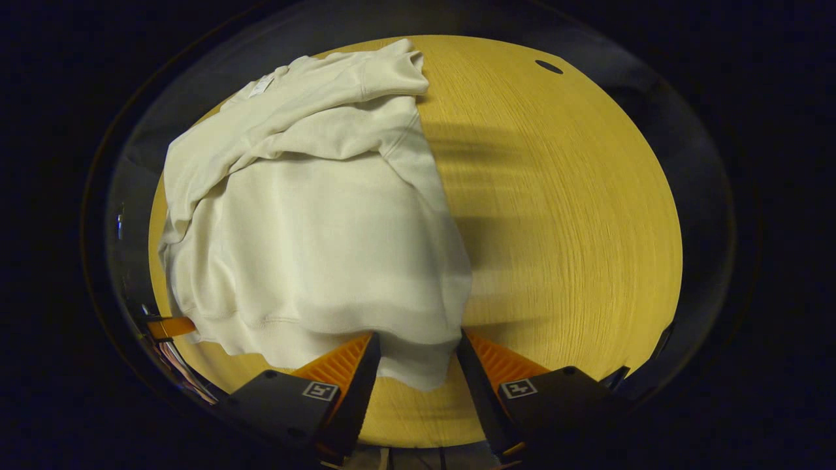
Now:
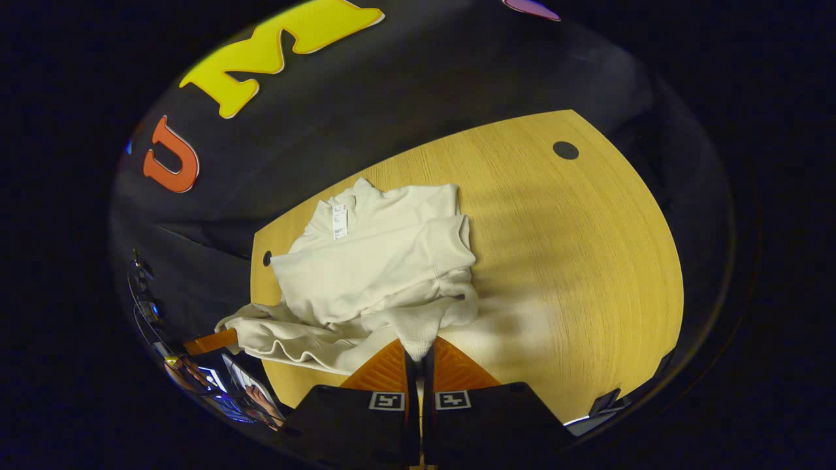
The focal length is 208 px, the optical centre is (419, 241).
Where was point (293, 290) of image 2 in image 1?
[174, 176]
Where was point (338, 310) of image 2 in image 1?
[203, 181]
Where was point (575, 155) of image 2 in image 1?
[560, 75]
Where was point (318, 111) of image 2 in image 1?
out of view
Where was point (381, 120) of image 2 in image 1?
out of view
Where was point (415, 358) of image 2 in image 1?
on the gripper
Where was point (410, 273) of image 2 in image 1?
[316, 98]
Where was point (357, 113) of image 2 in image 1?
out of view
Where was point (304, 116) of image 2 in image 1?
out of view
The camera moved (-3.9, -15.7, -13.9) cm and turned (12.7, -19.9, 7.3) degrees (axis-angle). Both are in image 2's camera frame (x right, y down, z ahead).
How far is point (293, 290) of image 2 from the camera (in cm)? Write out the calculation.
Match in image 1: (174, 176)
Lens distortion: too large to triangulate
Estimated depth ≈ 40.0 cm
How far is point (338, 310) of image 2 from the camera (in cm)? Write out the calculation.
Match in image 1: (203, 181)
Lens distortion: too large to triangulate
Estimated depth ≈ 34.8 cm
